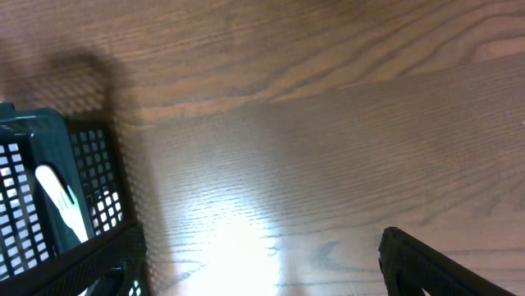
Lining my fingers up with the white fork at (x=68, y=208) takes a sideways move of 9.1 in left.
For the fingertips to be even with the white fork at (x=68, y=208), the arm must advance 7.2 in.
